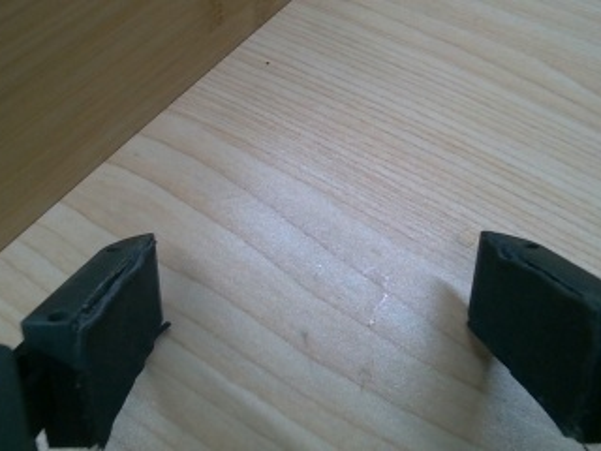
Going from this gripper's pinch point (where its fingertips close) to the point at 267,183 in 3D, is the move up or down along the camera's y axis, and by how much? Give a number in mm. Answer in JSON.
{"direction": "up", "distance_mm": 19}

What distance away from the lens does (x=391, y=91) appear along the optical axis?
0.142 m

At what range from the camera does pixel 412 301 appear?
0.105 m

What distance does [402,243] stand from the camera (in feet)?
0.370

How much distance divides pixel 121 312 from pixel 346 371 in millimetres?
53

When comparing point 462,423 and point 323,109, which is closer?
point 462,423

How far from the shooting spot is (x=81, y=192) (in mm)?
117

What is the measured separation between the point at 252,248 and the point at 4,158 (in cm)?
6.5

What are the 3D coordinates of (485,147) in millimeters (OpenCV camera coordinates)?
(58, -24, 131)

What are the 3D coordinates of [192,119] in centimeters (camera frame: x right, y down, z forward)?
(-3.6, -3.5, 13.2)

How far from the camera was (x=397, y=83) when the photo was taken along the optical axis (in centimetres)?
14.4

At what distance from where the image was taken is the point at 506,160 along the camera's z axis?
0.129 metres

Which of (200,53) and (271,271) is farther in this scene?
(200,53)

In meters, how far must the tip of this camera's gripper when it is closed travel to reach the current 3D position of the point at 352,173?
0.028

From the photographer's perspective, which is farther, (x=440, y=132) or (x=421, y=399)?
(x=440, y=132)

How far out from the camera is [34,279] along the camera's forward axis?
103mm

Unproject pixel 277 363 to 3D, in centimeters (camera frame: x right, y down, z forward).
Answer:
(-0.6, 3.2, 9.6)

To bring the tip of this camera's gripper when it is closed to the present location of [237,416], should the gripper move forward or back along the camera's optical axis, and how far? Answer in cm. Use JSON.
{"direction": "back", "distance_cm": 2.3}

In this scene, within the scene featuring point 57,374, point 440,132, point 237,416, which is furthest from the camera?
point 440,132

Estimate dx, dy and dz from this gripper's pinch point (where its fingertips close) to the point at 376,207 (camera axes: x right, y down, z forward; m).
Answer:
(0.019, -0.012, 0.006)

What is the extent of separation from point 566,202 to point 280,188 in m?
0.083

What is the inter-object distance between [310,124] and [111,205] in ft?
0.217

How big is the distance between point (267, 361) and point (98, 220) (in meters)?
0.062

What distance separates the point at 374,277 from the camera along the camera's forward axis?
108 millimetres

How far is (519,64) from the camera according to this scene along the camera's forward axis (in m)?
0.151

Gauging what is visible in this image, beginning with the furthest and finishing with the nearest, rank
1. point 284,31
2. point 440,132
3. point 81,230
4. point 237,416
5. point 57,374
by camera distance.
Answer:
1. point 284,31
2. point 440,132
3. point 81,230
4. point 237,416
5. point 57,374
